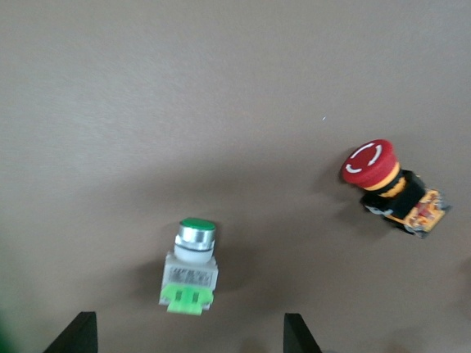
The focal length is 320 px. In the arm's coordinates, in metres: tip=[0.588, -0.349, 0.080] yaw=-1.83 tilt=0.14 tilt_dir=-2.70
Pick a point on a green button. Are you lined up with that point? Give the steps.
Green button: at (190, 266)
Where the gripper would land: (188, 272)
Error right in the image ≈ 0.001 m
Error up in the image ≈ 0.004 m
Image right, in the arm's axes = (cos(yaw), sin(yaw)) = (cos(-1.83), sin(-1.83)) = (-0.256, -0.967)
Image up, in the arm's axes = (-sin(yaw), cos(yaw)) = (0.967, -0.256)
Move = error right * image right + error up * image up = 0.001 * (-0.256, -0.967) + 0.004 * (0.967, -0.256) = (0.004, -0.002) m
Target = tip + move = (0.588, -0.349) + (0.004, -0.002) = (0.592, -0.351) m
Distance to move = sqrt(0.004^2 + (-0.002)^2) = 0.004 m
Lined up (within 0.02 m)? 0.004 < 0.02, so yes
